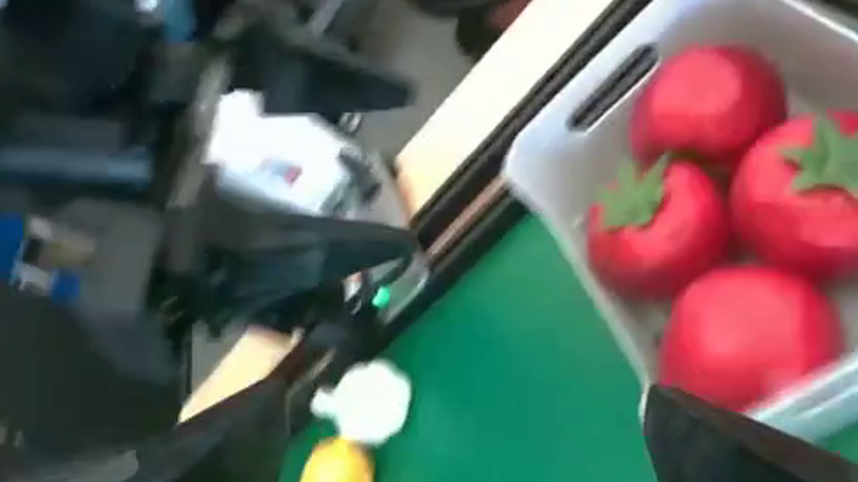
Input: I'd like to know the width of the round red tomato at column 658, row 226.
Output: 6.1 centimeters
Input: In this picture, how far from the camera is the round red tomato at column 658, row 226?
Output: 25.4 centimeters
